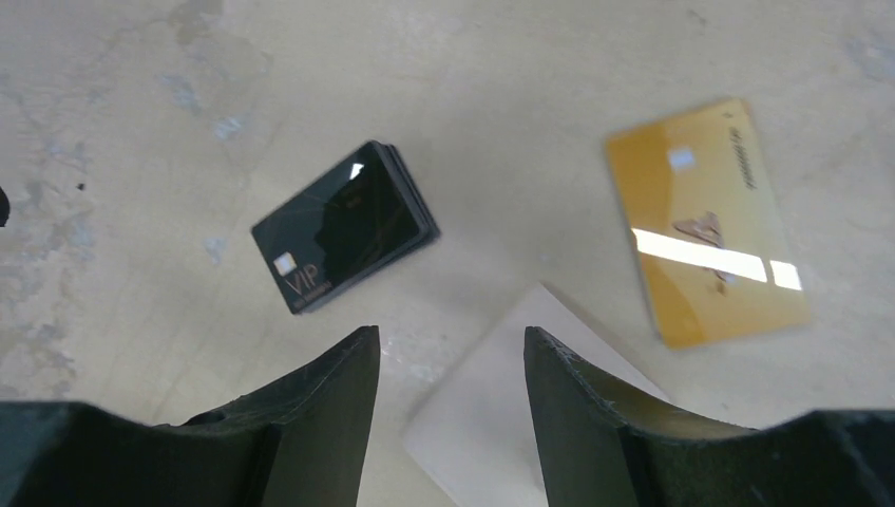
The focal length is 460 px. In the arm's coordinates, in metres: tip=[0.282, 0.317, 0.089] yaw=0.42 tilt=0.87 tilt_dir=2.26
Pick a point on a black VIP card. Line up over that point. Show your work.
Black VIP card: at (356, 221)
Spot straight below the gripper: (499, 315)
Error right in the image ≈ -0.069 m
Error up in the image ≈ 0.046 m
Image right, in the arm's axes = (cos(yaw), sin(yaw)) = (cos(0.42), sin(0.42)) = (0.913, 0.408)
Image up, in the arm's axes = (-sin(yaw), cos(yaw)) = (-0.408, 0.913)
Move = error right × image right + error up × image up = -0.069 × (0.913, 0.408) + 0.046 × (-0.408, 0.913) = (-0.082, 0.014) m
Target = tip + move = (0.282, 0.317) + (-0.082, 0.014) = (0.200, 0.331) m
Distance to move = √((-0.082)² + 0.014²) = 0.083 m
Lined up to begin with (within 0.02 m)? 0.083 ≥ 0.02, so no
